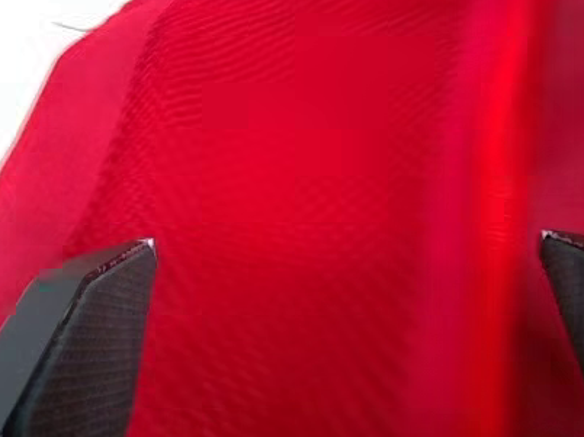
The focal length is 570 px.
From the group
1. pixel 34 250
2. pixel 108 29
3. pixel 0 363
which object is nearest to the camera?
pixel 0 363

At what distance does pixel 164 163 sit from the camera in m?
0.144

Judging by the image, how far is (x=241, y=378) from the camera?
4.08 inches

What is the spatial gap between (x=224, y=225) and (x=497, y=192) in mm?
61

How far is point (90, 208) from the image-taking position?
141 millimetres

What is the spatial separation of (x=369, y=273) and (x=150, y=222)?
55mm

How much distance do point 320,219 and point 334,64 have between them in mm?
50

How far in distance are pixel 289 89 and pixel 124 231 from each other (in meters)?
0.057

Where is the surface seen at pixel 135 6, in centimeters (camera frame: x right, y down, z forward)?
(-5.2, -7.1, 18.8)

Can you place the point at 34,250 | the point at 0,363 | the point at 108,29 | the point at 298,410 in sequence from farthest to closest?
the point at 108,29
the point at 34,250
the point at 298,410
the point at 0,363

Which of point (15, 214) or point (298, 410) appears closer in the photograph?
point (298, 410)

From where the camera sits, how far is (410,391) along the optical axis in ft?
0.327

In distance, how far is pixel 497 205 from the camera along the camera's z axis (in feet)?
0.404

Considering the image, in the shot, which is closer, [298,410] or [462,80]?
[298,410]

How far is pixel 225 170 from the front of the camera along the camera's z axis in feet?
0.458

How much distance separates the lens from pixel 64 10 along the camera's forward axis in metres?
0.214

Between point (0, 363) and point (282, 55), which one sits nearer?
point (0, 363)

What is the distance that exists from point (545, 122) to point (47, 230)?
125 millimetres

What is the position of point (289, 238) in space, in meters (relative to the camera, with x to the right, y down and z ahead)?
(0.000, 0.004, 0.125)

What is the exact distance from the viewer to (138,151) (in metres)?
0.147

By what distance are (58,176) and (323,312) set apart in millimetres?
85

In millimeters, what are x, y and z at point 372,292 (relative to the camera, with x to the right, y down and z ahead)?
(16, 14, 111)

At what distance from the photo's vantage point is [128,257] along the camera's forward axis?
0.089 m
